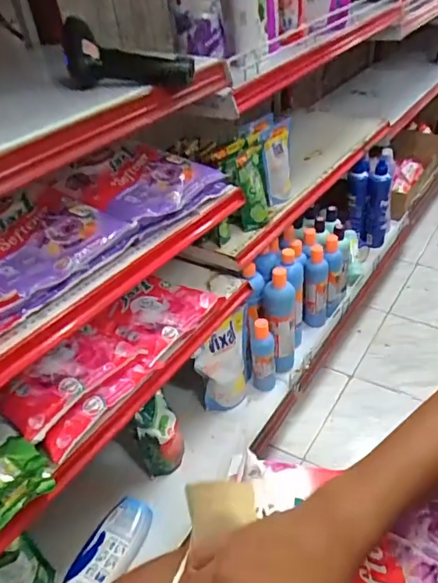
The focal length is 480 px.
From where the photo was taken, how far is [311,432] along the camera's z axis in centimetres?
110.1

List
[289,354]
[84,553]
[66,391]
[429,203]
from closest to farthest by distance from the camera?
[66,391] < [84,553] < [289,354] < [429,203]

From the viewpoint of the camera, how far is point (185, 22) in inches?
32.31

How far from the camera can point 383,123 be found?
4.759 ft

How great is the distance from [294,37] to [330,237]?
0.458 metres

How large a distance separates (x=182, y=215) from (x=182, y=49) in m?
0.316

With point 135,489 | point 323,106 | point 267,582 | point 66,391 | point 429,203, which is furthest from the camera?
point 429,203

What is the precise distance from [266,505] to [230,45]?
800mm

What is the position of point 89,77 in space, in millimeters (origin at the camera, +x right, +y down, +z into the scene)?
(-155, -259, 654)

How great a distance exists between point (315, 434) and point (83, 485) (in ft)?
1.693

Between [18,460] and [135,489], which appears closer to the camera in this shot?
[18,460]

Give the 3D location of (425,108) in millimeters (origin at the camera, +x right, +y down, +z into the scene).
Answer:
(841, -734, 1959)

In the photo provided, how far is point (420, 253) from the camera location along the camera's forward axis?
1668 mm

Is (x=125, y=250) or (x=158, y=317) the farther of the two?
(x=158, y=317)

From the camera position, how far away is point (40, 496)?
65.0 cm

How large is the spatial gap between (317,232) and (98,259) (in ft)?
2.320

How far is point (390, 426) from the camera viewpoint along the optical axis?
1.123 metres

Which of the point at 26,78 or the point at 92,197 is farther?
the point at 26,78

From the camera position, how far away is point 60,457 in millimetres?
681

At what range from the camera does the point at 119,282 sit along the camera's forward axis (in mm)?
738

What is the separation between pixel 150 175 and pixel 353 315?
0.794 meters

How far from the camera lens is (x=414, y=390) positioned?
1190 millimetres

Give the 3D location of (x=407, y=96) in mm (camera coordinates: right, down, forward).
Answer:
(754, -768, 1933)
